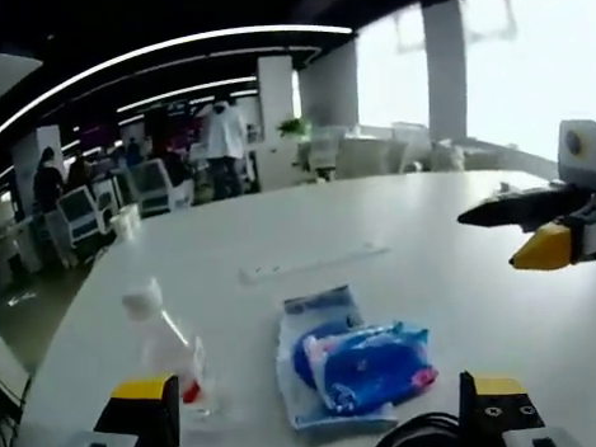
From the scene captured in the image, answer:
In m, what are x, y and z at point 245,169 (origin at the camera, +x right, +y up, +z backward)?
(-0.586, 0.619, -2.984)

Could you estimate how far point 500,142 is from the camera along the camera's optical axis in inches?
75.72

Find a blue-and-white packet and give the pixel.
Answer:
(355, 363)

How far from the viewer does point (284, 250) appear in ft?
1.89

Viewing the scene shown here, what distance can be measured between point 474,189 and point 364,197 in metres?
0.51

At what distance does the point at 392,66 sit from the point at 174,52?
3583mm

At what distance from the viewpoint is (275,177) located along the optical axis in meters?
3.21

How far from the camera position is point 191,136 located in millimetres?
3168

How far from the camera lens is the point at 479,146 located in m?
2.07

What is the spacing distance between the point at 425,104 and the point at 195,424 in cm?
353.1

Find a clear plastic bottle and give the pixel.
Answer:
(168, 351)

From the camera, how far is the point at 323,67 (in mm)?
4953

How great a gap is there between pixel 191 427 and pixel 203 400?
76 millimetres

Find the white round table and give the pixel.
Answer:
(386, 224)

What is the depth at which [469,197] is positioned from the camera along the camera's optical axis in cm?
84.5

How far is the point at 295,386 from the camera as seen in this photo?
0.838ft

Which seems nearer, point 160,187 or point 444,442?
point 444,442

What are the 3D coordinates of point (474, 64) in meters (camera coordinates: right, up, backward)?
(1.676, 1.672, -1.902)

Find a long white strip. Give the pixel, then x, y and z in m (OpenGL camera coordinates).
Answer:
(310, 262), at (0.025, -0.075, -0.519)

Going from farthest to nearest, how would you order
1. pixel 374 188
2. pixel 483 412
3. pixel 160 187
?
pixel 160 187 → pixel 374 188 → pixel 483 412

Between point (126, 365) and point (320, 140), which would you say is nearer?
point (126, 365)
